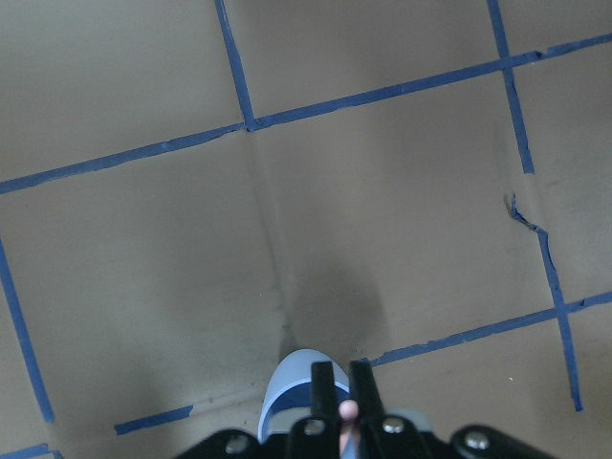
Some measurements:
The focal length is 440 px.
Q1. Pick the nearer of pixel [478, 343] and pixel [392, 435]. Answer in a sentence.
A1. Pretty sure it's pixel [392, 435].

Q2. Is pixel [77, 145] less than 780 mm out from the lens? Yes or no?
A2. Yes.

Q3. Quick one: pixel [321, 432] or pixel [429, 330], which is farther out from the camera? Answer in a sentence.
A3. The farther one is pixel [429, 330].

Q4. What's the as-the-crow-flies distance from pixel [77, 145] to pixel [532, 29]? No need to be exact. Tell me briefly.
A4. 424 mm

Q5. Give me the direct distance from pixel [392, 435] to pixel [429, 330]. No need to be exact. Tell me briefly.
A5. About 320 mm apart.

